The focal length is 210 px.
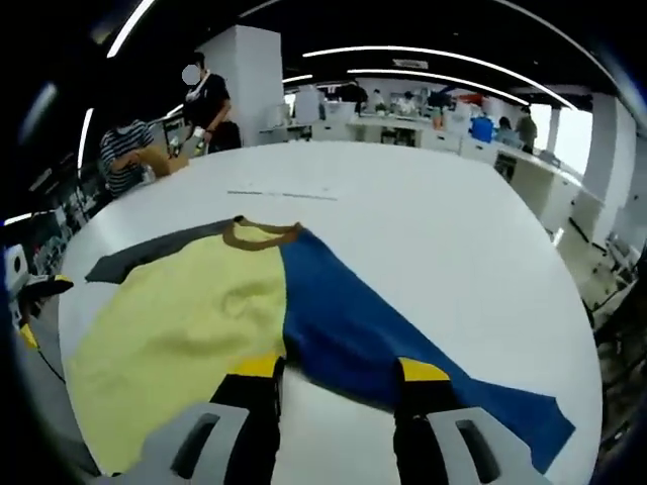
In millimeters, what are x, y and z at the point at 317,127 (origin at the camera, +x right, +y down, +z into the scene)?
(-178, -1437, 1998)

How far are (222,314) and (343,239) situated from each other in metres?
0.179

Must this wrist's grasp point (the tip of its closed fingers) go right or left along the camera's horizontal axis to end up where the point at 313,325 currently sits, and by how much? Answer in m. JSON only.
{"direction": "left", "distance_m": 0.029}

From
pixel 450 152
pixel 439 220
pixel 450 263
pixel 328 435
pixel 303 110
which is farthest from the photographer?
pixel 303 110

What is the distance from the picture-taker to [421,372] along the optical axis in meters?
0.083

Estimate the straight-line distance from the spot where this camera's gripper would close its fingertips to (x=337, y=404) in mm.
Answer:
54

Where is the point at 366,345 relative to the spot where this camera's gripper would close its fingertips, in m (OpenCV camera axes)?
(0.014, 0.012, 0.033)

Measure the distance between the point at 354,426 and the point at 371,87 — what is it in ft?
21.893

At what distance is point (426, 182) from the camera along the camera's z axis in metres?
0.458

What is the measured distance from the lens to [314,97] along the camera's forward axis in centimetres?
183.4

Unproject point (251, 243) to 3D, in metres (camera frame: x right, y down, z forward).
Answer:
(-0.117, -0.025, 0.286)

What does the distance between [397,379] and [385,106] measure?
561.8cm

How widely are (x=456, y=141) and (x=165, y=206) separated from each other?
7.392 feet

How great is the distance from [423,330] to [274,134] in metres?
3.164

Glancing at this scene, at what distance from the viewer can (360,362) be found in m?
0.150

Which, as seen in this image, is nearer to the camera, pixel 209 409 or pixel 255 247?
pixel 209 409

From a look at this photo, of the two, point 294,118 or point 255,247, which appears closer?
point 255,247

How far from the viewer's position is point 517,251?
0.833ft

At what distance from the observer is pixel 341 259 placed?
0.851 feet

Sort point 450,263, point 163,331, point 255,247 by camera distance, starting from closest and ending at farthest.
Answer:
point 163,331 → point 450,263 → point 255,247

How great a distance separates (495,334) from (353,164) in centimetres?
55.1

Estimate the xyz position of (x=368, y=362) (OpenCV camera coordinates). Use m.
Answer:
(0.026, 0.077, 0.148)

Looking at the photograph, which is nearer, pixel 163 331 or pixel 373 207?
pixel 163 331

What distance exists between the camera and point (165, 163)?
0.875m

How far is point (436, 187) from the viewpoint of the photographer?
1.430 ft

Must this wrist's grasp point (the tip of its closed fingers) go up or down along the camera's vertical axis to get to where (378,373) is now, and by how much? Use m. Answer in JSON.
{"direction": "down", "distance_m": 0.028}

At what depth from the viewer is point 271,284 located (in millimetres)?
220
